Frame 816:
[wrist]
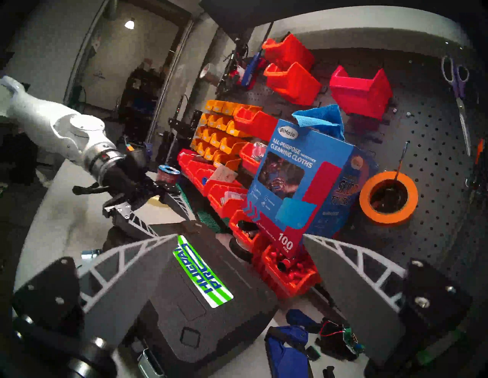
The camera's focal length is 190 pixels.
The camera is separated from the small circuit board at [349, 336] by 32 cm.
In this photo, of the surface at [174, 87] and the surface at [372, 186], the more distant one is the surface at [174, 87].
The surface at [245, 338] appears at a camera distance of 23 cm.
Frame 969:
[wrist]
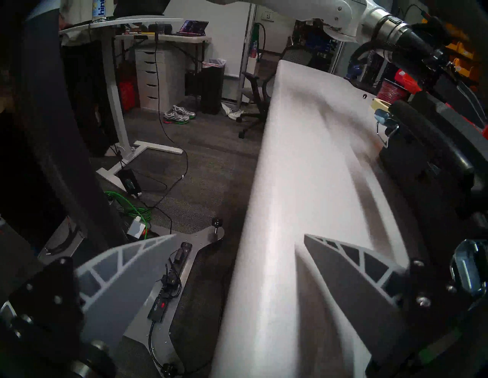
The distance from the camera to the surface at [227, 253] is 104 cm.
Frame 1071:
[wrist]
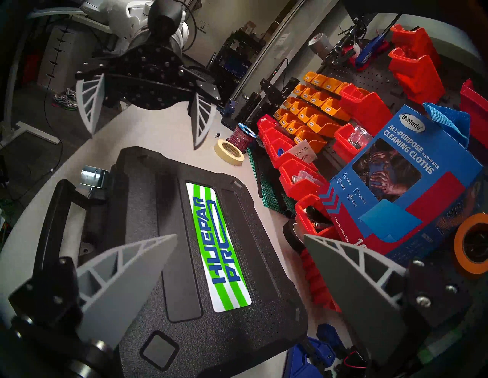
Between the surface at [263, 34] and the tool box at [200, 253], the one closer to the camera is the tool box at [200, 253].
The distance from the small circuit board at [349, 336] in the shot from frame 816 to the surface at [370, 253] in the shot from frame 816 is 41 cm.
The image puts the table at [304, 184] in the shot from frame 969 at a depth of 18 cm.
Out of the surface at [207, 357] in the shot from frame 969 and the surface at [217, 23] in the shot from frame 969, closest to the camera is the surface at [207, 357] in the shot from frame 969.
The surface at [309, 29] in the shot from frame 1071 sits 120 cm from the camera.
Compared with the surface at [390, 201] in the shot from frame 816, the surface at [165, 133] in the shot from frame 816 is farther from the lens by 68 cm.
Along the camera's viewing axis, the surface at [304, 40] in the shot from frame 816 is 76 cm out.
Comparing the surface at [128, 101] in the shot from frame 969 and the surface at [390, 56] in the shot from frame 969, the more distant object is the surface at [128, 101] in the shot from frame 969.
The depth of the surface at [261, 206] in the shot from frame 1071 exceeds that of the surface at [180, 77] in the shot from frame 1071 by 36 cm.
